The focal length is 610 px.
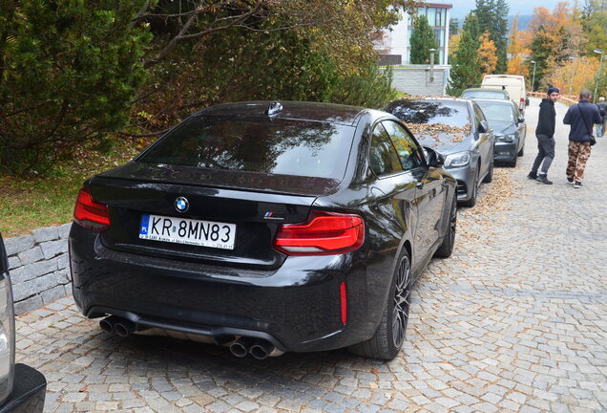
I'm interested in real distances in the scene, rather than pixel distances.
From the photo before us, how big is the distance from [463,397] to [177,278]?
182 centimetres

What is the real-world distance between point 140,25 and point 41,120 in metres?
1.62

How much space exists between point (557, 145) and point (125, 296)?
2212 cm

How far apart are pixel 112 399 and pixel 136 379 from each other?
26cm

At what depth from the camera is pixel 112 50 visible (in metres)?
5.92

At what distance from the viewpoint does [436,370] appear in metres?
4.01

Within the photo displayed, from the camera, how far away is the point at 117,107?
6230 millimetres

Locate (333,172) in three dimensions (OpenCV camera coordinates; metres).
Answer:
(0.18, -0.20, 3.67)

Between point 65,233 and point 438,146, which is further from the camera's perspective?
point 438,146

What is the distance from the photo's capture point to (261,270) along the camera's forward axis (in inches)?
128

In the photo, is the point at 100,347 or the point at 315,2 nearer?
the point at 100,347

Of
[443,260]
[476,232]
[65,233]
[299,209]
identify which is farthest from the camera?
[476,232]

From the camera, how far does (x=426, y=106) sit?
36.9 ft

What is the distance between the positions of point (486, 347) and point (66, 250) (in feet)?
11.3

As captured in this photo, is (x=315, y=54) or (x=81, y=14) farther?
(x=315, y=54)

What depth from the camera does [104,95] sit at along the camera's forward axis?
6043mm

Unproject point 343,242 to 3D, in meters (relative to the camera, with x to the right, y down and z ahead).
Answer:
(0.21, 0.19, 3.31)

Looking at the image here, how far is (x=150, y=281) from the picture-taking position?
3363 mm

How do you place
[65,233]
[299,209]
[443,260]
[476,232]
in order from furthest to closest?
[476,232], [443,260], [65,233], [299,209]

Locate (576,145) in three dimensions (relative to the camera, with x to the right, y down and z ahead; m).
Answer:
(5.67, -1.26, 12.74)

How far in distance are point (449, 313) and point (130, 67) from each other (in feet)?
12.7

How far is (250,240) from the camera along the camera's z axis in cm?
327

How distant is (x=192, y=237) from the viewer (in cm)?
335
